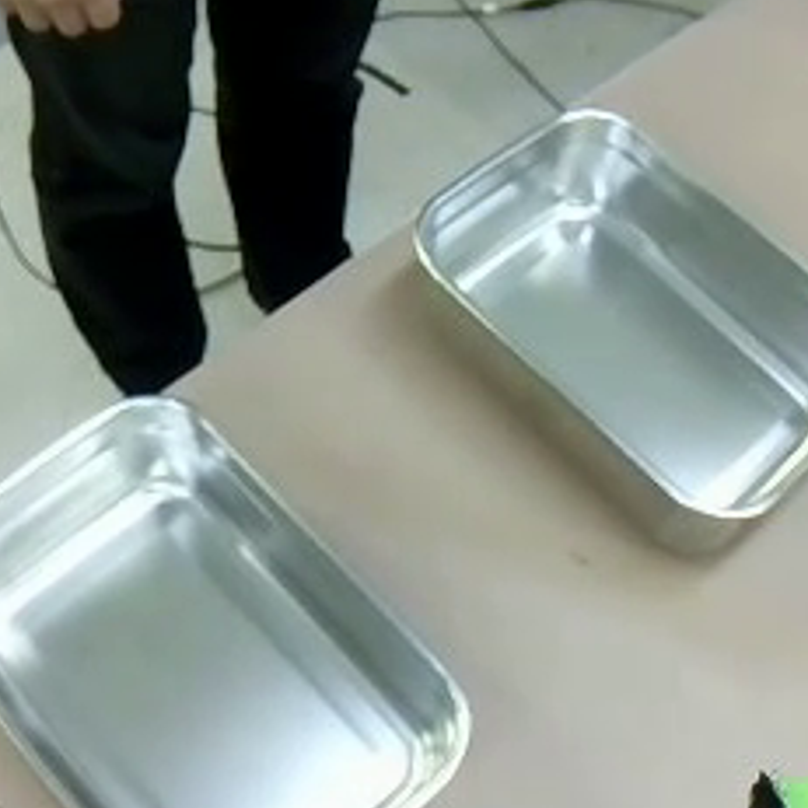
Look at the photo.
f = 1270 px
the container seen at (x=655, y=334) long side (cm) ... 18.8
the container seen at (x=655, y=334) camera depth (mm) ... 545
